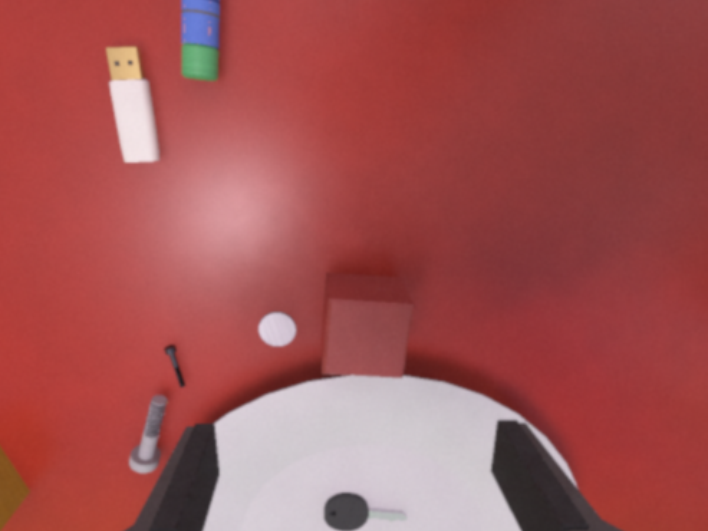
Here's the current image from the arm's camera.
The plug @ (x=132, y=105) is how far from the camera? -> 0.171 m
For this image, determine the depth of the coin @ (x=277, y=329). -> 0.214 m
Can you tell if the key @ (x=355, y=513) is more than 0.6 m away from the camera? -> No
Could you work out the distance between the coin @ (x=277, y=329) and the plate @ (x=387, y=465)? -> 0.102 m
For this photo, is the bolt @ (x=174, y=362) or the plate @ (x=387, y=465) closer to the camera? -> The bolt
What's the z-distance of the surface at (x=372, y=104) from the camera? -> 0.188 m
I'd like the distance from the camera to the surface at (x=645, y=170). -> 0.208 m
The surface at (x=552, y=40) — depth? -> 0.187 m
